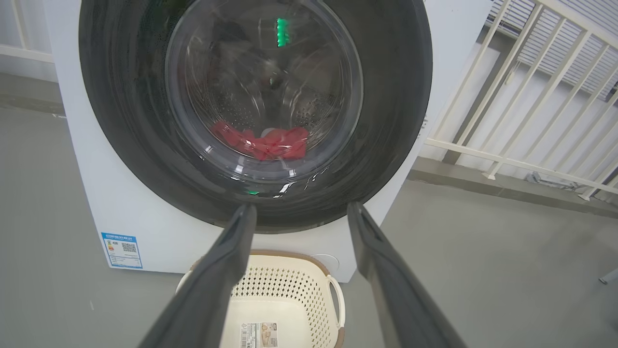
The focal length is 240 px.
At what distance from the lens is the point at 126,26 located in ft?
0.91

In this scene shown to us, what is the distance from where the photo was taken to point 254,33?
0.35 m

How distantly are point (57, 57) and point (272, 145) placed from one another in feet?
1.08

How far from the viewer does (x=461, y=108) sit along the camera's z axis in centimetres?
128.2

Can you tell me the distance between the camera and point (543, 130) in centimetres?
130.8

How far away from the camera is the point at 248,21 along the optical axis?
34.2 centimetres

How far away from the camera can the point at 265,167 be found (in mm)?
466

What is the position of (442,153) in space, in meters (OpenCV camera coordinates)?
(0.816, -0.195, 1.427)

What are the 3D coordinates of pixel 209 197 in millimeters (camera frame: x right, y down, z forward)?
(-184, 24, 431)

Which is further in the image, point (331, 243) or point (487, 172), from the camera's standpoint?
point (487, 172)

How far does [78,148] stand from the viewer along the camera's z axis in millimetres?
354

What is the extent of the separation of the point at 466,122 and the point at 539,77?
1.340 feet

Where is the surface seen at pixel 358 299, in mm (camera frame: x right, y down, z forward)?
(133, 308, 626)

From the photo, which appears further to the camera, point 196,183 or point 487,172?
point 487,172

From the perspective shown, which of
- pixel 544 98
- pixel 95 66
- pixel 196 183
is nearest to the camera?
pixel 95 66

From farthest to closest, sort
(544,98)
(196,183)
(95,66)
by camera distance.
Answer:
(544,98)
(196,183)
(95,66)

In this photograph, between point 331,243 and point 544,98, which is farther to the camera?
point 544,98

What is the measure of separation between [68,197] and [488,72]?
177.9 centimetres

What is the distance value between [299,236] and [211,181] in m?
0.22

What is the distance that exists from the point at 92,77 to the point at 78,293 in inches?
16.63

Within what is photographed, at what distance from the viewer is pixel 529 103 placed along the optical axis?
1.24 metres

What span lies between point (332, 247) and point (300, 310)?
179 mm

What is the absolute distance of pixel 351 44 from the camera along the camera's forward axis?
0.35 meters
